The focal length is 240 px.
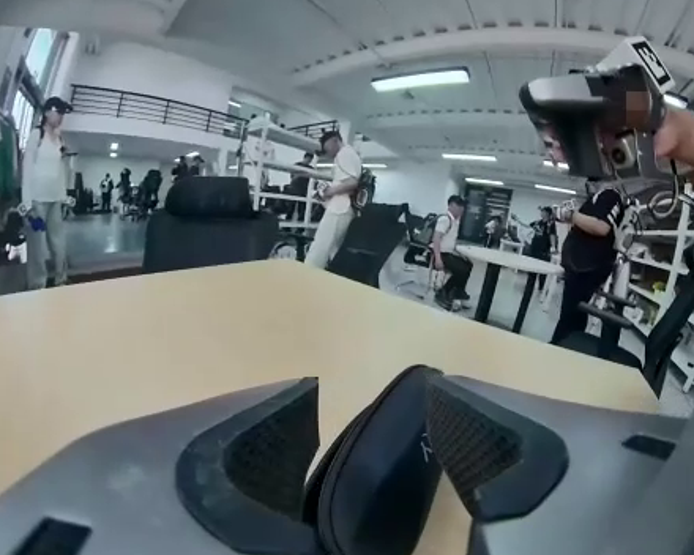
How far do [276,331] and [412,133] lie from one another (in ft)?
15.780

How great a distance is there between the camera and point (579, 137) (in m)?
0.139

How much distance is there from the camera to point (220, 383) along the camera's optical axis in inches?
10.02

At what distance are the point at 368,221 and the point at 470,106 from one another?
2992 millimetres

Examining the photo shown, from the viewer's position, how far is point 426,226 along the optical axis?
264.9cm

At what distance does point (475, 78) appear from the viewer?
6.943 ft

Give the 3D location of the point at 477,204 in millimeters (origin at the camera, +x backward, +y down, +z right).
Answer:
(-4358, -1518, 2682)

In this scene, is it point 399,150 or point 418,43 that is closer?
point 418,43

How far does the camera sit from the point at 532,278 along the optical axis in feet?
5.241

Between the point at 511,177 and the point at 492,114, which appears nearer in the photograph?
the point at 492,114

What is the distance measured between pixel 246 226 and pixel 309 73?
10.235 feet

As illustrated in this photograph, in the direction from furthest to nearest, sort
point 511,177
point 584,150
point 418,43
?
point 511,177, point 418,43, point 584,150

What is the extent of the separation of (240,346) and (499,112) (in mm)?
4415

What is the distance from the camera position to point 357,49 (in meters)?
2.089

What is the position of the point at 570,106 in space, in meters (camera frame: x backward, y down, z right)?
(-0.119, -0.143, 0.183)

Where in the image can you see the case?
(376, 481)

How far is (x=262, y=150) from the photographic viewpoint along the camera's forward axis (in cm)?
258.2

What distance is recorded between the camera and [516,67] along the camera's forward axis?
1.650m
